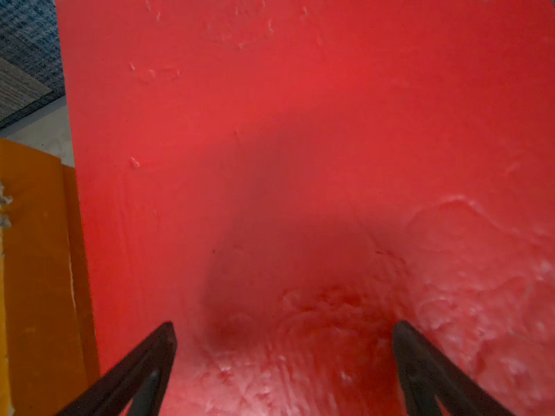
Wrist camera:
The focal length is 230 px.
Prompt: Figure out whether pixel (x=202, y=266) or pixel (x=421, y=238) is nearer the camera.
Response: Pixel (x=421, y=238).

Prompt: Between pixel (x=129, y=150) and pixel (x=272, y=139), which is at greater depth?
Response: Pixel (x=129, y=150).

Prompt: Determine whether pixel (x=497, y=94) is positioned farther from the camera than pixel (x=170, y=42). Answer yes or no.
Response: No.

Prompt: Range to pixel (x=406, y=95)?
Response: Roughly 11.7cm.

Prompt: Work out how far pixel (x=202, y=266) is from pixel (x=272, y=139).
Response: Roughly 7.5cm.

